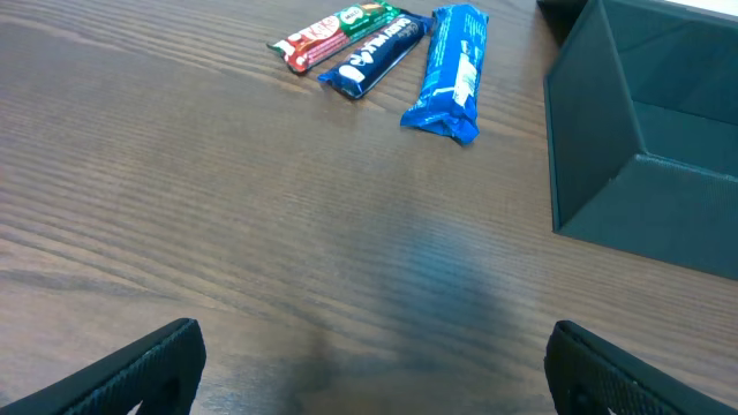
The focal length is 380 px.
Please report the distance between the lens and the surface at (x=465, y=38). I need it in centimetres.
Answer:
It's roughly 30.4 cm from the lens.
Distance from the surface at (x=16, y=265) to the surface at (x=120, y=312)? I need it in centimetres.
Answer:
Around 6.5 cm.
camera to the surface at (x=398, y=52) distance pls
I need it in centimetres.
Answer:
33.2 cm.
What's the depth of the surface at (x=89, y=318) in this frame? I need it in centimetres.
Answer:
Roughly 18.6 cm.
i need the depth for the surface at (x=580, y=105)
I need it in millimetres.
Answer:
Maybe 265 mm.
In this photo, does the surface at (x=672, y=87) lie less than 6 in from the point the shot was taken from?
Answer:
no
